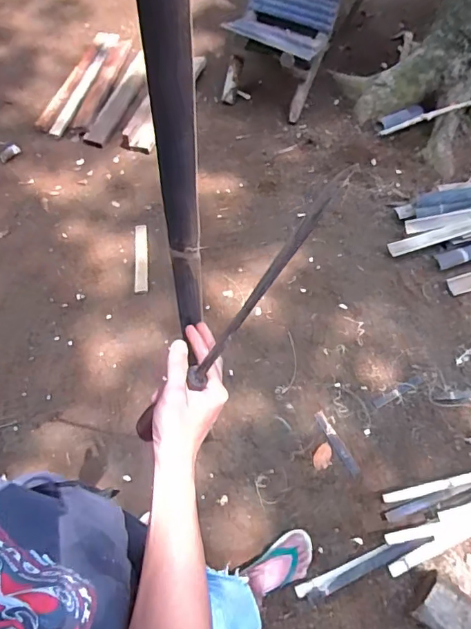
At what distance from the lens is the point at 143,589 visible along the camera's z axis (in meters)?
0.417

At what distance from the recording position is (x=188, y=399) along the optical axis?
49.0cm

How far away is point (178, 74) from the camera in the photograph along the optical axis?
301 millimetres

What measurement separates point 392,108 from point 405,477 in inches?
66.24

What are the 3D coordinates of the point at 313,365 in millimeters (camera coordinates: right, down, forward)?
(265, 172, 1629)

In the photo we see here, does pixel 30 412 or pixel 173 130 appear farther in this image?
pixel 30 412

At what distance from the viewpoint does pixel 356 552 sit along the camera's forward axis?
1.347 meters

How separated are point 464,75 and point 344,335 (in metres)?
1.345

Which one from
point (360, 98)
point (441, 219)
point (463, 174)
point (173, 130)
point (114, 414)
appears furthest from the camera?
point (360, 98)

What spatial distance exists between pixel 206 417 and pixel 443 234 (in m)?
1.622

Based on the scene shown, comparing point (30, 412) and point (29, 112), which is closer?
point (30, 412)

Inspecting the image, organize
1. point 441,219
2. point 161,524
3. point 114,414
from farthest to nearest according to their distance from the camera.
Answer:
point 441,219 → point 114,414 → point 161,524

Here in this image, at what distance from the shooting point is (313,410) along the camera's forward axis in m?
1.556

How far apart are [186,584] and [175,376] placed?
0.189 meters

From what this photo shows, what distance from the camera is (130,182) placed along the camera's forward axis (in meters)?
2.097

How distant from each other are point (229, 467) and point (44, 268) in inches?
41.02

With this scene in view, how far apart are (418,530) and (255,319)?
0.824 metres

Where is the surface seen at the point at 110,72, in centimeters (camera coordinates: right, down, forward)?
(-63.3, -122.3, 243.1)

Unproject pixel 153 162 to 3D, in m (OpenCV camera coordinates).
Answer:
(-0.367, -0.683, 2.158)

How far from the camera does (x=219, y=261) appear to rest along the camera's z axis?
1890 mm

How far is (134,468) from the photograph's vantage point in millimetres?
1473

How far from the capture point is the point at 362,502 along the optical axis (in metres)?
1.429

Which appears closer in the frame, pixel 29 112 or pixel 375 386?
pixel 375 386
